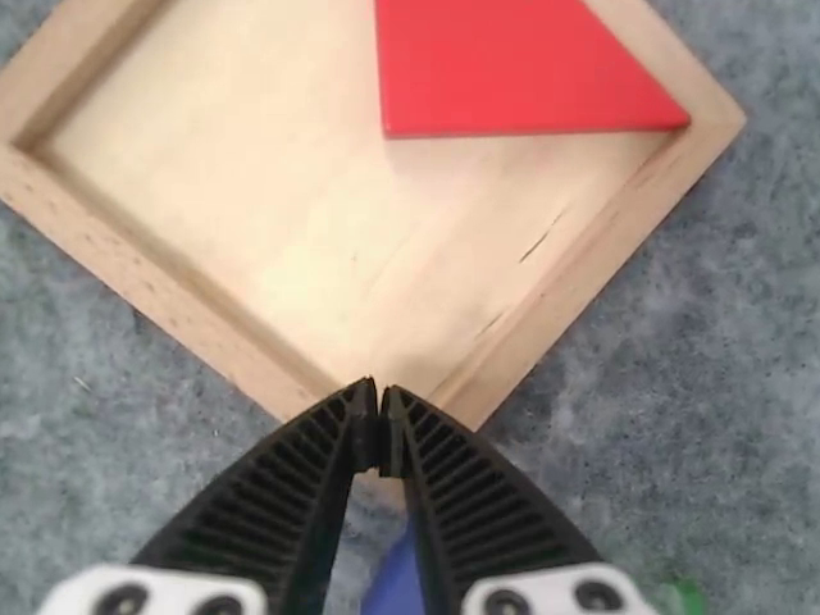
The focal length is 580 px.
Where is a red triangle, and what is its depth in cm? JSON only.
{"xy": [468, 67], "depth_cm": 12.3}
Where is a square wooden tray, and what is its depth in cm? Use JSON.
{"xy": [195, 146], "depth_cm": 12.6}
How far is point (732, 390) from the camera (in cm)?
15.0
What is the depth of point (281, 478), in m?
0.096
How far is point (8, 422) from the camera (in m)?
0.129
